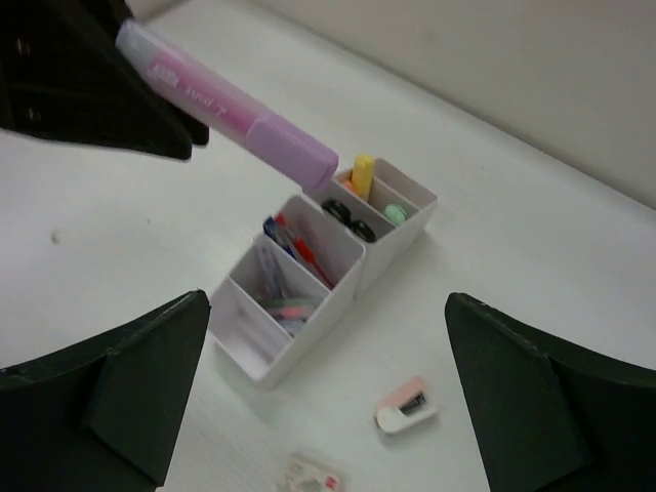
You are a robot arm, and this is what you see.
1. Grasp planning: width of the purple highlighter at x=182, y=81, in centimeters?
About 2.2 cm, judging by the image.
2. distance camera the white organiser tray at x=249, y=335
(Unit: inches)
Looks like 17.9 in.
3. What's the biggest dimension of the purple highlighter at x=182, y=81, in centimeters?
Approximately 11.5 cm.
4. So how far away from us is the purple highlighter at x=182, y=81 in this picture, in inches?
7.2 in from the camera.
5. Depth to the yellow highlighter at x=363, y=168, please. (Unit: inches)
Estimated at 17.5 in.
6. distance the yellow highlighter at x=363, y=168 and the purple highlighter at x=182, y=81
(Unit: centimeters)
About 28.4 cm, straight-line.
